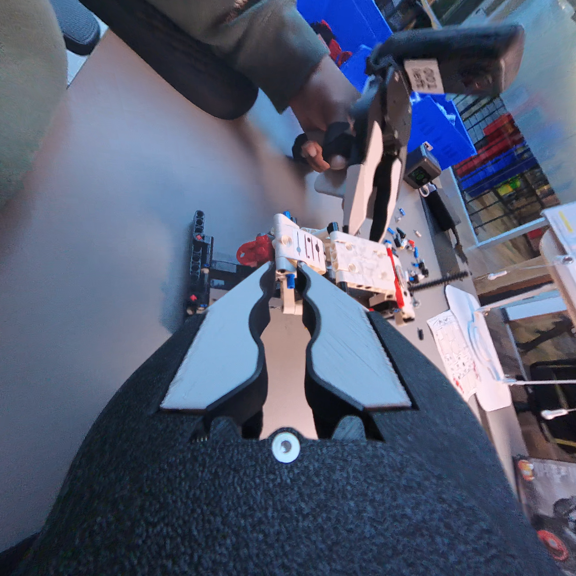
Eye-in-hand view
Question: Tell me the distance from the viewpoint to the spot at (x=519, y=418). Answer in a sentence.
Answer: The distance between the lens and the spot at (x=519, y=418) is 235.0 centimeters.

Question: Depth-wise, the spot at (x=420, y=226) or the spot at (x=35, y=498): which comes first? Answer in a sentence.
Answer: Of the spot at (x=420, y=226) and the spot at (x=35, y=498), the shallower in depth is the spot at (x=35, y=498).

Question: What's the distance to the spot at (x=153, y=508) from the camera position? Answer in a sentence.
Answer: The camera sees the spot at (x=153, y=508) at a depth of 4.3 centimeters.

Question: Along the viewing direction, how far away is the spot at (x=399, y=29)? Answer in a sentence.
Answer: Seen from the camera, the spot at (x=399, y=29) lies at a depth of 256.0 centimeters.

